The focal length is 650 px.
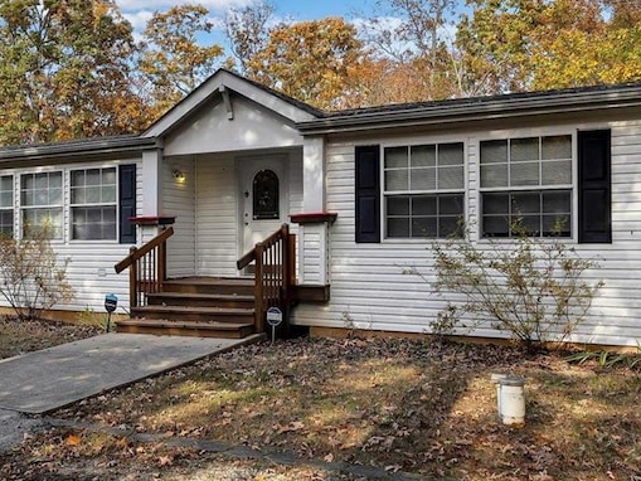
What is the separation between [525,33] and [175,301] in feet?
62.6

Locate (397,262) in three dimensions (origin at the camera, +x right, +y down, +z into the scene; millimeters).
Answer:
(965, 298, 8747)

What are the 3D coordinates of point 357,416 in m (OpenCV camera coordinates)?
(0.27, 1.36, 5.08)

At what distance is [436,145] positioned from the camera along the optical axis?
860 centimetres

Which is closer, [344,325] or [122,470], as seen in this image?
[122,470]

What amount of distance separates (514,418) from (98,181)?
7767mm

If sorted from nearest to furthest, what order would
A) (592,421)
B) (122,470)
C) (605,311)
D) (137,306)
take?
1. (122,470)
2. (592,421)
3. (605,311)
4. (137,306)

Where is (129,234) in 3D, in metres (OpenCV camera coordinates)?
(-3.05, -0.09, 10.06)

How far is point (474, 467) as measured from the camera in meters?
4.06

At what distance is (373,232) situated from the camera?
8832mm

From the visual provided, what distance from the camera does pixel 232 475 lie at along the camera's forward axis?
387 centimetres

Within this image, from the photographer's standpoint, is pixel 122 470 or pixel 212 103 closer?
pixel 122 470

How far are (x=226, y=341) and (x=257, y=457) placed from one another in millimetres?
4096

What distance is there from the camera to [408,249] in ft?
28.5

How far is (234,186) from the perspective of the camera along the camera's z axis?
1057cm

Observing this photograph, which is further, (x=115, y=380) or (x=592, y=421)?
(x=115, y=380)

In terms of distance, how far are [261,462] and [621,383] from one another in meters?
3.80

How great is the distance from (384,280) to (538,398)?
3391 millimetres

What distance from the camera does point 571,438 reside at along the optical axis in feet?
15.2

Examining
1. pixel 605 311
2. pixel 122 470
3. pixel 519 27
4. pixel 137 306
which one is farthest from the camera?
pixel 519 27

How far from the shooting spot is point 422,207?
8.69m

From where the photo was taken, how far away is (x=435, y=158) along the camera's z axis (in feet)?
28.3

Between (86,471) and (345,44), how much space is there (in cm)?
2289
